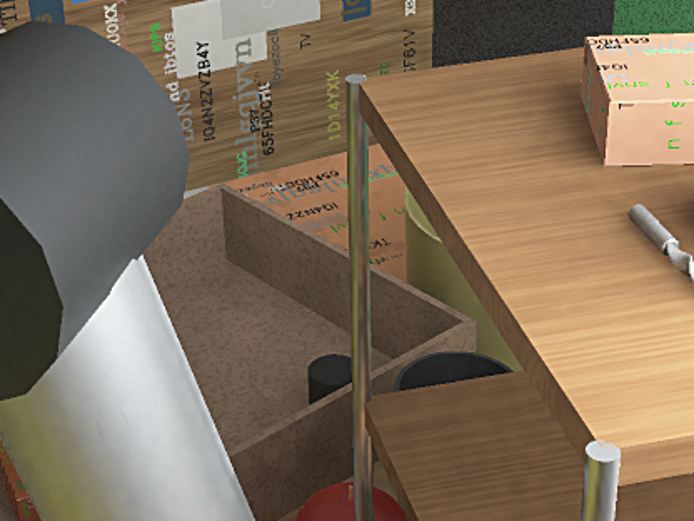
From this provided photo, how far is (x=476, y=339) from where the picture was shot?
1.140 metres

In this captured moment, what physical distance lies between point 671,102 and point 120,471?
0.868 feet

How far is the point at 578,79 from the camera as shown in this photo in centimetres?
70.4

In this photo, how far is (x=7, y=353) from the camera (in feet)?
1.669

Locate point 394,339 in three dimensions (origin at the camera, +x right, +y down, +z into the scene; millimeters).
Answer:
(37, 62, 1173)

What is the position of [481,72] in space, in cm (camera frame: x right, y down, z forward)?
(6.3, -8.9, 71.3)

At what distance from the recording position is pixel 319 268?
47.81 inches

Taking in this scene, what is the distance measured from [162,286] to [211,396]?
166 millimetres

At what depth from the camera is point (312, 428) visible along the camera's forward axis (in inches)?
39.97

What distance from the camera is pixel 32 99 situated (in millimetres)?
518

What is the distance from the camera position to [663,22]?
1.514 m

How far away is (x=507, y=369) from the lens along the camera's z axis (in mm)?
978
